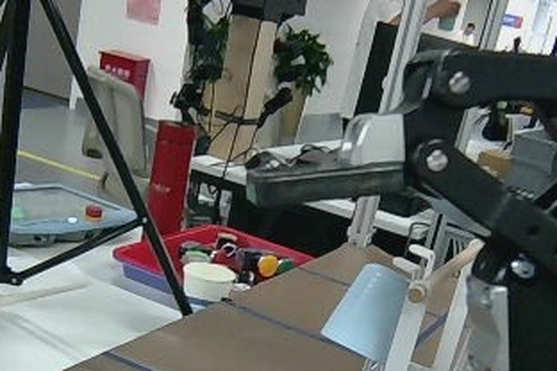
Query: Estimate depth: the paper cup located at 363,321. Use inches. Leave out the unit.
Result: 30.4
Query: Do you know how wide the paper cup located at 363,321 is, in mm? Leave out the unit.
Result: 56
